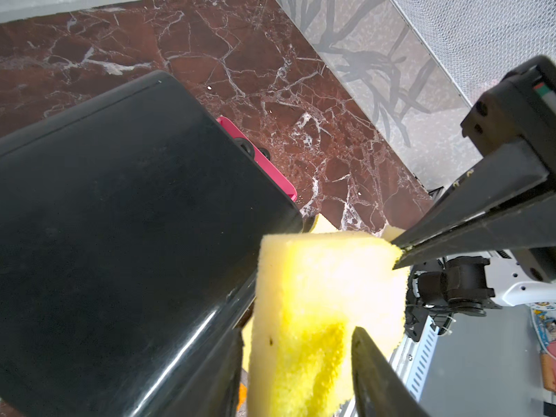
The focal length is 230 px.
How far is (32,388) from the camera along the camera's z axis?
0.408ft

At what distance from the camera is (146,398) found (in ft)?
0.460

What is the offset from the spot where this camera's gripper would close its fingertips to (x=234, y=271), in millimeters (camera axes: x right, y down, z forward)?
(-40, -6, 83)

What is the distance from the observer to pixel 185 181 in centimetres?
18.3

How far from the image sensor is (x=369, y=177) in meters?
0.538

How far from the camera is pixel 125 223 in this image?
0.160 m

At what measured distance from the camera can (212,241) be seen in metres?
0.179

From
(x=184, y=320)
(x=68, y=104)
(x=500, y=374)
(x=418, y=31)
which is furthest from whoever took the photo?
(x=500, y=374)

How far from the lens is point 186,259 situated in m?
0.168

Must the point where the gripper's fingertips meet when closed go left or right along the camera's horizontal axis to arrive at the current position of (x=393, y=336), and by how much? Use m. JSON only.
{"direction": "right", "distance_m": 0.059}

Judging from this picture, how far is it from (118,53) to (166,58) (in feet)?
0.225

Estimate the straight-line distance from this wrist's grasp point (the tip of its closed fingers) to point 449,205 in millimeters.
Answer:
94

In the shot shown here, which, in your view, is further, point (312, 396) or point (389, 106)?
point (389, 106)

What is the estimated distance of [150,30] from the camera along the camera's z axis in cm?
42.7

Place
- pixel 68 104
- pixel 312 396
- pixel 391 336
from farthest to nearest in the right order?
pixel 68 104
pixel 391 336
pixel 312 396

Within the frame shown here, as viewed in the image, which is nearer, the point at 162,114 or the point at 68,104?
the point at 162,114

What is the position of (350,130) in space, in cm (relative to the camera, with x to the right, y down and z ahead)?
(18.0, -17.9, 56.1)

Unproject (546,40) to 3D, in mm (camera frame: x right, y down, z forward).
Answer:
(468, -275, 369)

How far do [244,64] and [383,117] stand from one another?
0.408 meters

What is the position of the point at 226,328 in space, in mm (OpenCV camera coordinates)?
(-37, 82, 174)

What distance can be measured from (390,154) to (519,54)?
0.283m

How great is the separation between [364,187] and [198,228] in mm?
433

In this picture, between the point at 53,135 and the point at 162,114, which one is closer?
the point at 53,135

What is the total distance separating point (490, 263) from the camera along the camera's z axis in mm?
357

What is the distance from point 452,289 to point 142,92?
1.657 feet

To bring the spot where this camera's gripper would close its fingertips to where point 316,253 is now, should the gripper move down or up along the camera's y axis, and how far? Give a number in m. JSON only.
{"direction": "up", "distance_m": 0.035}

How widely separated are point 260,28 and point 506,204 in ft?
1.968
